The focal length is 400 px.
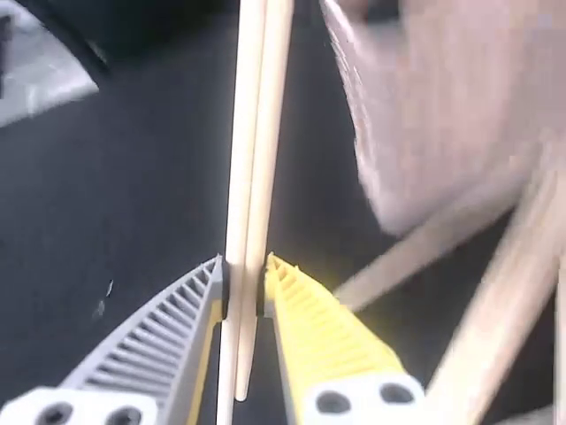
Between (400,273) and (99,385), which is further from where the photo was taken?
(400,273)

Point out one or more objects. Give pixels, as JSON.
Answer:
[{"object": "basket", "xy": [443, 105]}]

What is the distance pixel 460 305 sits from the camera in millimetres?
278

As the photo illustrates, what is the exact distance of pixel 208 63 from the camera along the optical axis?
484 millimetres

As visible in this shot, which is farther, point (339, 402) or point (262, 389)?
point (262, 389)

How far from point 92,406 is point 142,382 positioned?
0.013 meters

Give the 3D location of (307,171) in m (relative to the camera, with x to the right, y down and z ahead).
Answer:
(0.031, -0.033, 0.368)

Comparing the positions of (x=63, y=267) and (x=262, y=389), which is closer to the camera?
(x=262, y=389)

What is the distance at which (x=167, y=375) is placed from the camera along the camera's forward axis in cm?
8.3

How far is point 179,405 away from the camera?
80 mm

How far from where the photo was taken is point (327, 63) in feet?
1.390

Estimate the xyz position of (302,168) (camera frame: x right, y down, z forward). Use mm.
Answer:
(27, -36, 372)

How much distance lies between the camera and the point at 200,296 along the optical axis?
112 millimetres

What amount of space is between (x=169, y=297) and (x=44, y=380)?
31.7 centimetres

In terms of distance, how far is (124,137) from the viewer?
1.533 ft

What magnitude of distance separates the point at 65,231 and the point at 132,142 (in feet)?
0.391

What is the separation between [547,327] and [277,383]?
18.2 cm

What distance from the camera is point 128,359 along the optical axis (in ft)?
0.279
